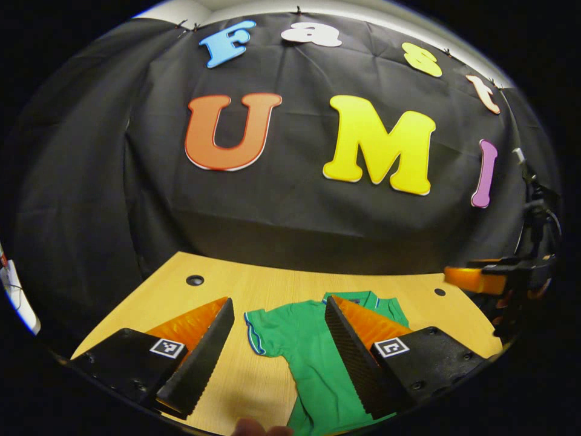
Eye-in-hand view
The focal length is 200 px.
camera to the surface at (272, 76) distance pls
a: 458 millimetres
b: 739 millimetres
a
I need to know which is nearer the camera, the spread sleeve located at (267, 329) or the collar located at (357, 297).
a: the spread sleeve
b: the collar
a
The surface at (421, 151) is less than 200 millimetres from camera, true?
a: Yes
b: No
b
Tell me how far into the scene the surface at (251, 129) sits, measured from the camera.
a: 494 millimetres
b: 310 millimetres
a
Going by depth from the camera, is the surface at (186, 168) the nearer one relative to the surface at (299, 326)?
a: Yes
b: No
b
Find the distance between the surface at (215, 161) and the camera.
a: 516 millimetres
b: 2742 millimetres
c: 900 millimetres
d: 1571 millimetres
a
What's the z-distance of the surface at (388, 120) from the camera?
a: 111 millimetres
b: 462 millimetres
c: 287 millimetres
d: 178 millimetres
b
